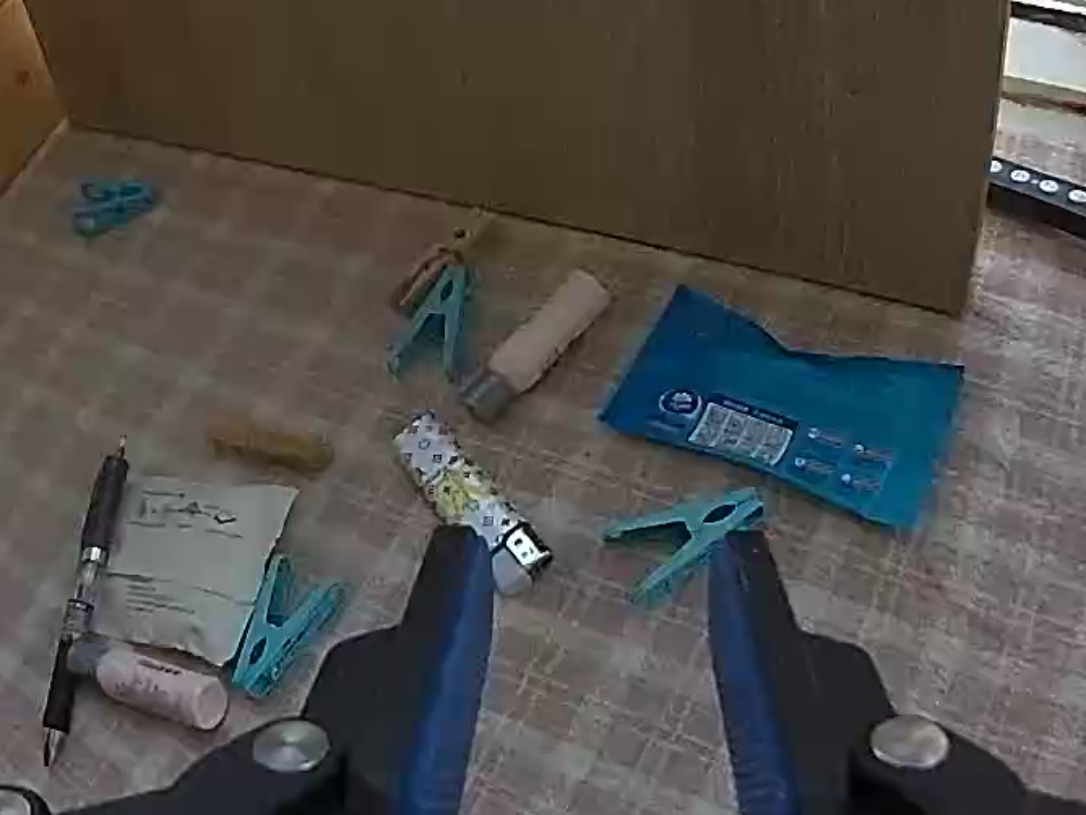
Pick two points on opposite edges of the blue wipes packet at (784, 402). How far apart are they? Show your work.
True size: about 12.1 cm
Edges: (636, 355), (942, 452)
Size in the image = sqrt((942 - 636)^2 + (452 - 355)^2) = 321 px
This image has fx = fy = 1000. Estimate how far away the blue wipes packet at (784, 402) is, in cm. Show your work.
Depth = focal length * true size / size in the image = 1000 * 12.1 / 321 = 37.7 cm
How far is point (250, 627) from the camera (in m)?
0.335
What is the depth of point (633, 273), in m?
0.417
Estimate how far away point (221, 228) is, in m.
0.489
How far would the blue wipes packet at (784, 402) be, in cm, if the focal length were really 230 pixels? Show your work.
Depth = focal length * true size / size in the image = 230 * 12.1 / 321 = 8.7 cm
